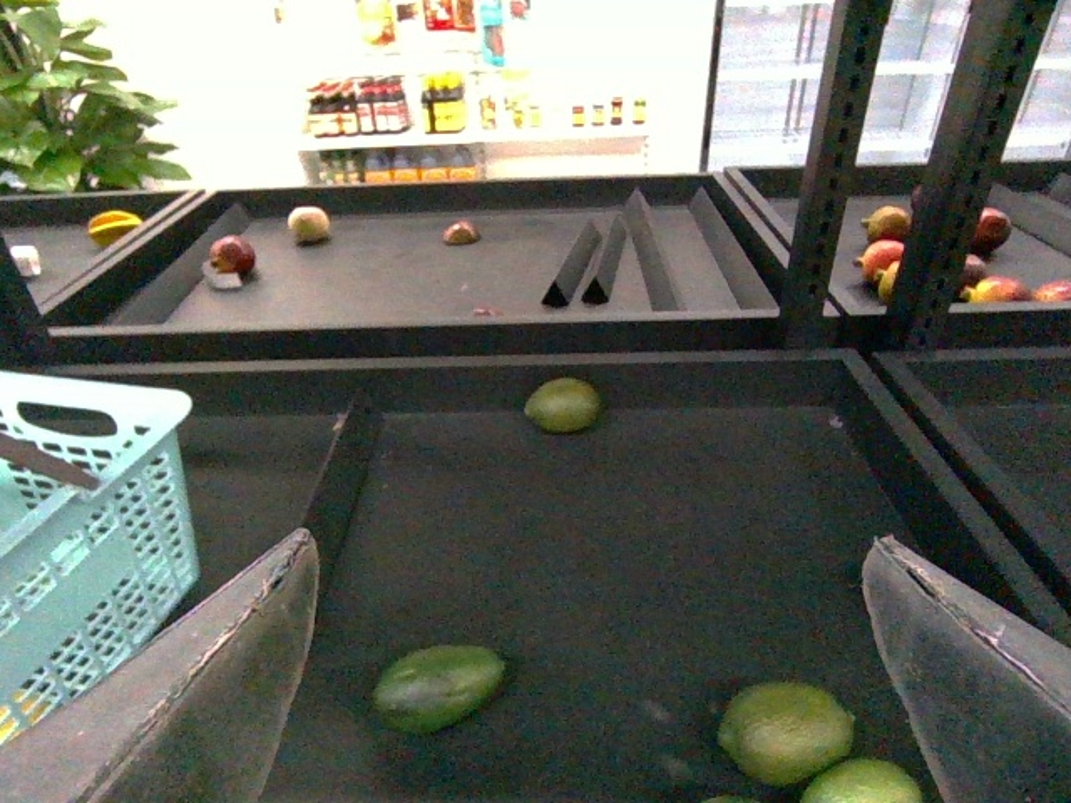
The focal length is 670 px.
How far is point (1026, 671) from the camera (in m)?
0.07
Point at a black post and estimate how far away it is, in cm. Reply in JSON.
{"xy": [1006, 29], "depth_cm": 62.2}
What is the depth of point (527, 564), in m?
0.65
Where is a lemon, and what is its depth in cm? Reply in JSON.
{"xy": [782, 731], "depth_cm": 43.6}
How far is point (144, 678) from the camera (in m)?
0.07
